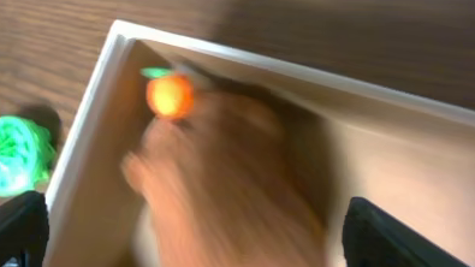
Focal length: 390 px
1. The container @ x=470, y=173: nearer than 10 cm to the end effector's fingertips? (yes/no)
No.
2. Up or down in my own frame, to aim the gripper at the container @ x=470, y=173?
Down.
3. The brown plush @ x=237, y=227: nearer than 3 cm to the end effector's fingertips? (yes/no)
No.
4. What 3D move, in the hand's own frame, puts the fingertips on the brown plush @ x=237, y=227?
Right by 1.9 cm, then down by 4.5 cm, then forward by 4.5 cm.
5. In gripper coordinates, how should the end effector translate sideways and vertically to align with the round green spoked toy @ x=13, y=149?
Left by 11.9 cm, then down by 7.7 cm.
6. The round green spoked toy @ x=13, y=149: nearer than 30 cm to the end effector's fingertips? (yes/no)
Yes.
